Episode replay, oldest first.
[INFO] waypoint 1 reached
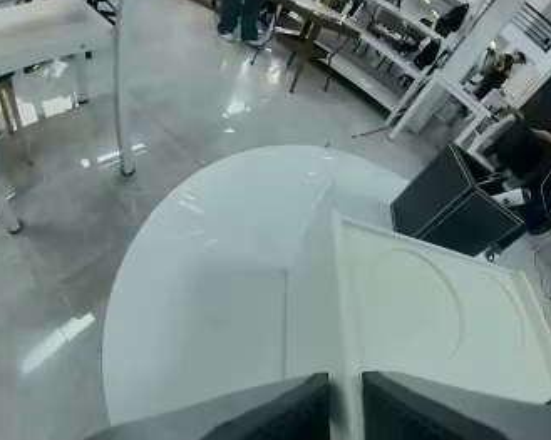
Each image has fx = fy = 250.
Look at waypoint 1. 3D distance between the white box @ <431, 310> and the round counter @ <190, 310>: 0.166 m
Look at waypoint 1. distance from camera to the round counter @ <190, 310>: 0.176 m
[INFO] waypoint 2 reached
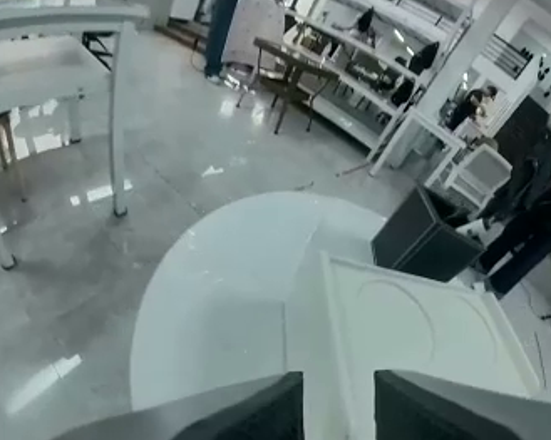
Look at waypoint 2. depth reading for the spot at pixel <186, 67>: 2.938 m
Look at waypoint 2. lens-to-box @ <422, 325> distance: 0.177 m
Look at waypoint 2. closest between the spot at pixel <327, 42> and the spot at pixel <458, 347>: The spot at pixel <458, 347>
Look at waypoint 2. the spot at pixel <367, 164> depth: 2.589 m
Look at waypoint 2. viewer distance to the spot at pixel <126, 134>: 1.671 m
